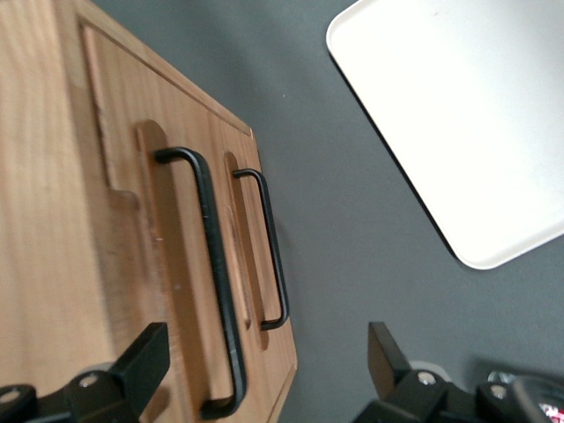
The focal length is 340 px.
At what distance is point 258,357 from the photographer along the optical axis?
1.081ft

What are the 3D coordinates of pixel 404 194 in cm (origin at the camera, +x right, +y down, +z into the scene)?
(15.5, -2.3, 44.1)

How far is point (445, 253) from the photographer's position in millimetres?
433

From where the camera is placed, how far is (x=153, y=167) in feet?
0.658

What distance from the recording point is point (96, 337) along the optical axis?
143 mm

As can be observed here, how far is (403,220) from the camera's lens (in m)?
0.443

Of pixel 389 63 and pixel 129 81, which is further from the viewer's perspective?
pixel 389 63

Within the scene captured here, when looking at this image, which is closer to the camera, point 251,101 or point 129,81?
point 129,81

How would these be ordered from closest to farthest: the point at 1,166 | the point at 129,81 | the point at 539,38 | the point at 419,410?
the point at 419,410, the point at 1,166, the point at 129,81, the point at 539,38

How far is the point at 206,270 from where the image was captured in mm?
238

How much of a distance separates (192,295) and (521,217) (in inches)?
15.89

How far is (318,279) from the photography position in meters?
0.469

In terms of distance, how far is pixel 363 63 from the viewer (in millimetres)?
445

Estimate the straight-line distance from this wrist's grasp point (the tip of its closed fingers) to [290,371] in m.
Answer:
0.322

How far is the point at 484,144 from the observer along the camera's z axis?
0.419 metres

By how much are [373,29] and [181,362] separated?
1.462ft

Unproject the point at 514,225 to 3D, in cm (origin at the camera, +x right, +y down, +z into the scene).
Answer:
(28.2, 1.6, 41.5)

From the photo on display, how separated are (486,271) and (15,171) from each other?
47.1cm

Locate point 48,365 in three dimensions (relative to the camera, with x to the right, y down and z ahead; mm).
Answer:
(-98, 63, 138)

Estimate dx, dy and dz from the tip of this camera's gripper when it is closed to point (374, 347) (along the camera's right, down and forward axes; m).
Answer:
(0.042, -0.003, -0.030)

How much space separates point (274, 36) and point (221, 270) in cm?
38.4

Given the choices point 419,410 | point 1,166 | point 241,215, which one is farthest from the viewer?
point 241,215

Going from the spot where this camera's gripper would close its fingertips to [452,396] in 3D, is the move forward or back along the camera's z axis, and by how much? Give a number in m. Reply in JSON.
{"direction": "back", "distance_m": 0.062}

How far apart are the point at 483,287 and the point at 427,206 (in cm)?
12.3

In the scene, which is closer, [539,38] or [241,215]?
[241,215]

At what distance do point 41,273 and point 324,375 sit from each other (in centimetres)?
41.7

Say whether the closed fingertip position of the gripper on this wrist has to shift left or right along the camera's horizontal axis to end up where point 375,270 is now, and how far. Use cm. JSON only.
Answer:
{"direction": "right", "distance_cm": 12.9}
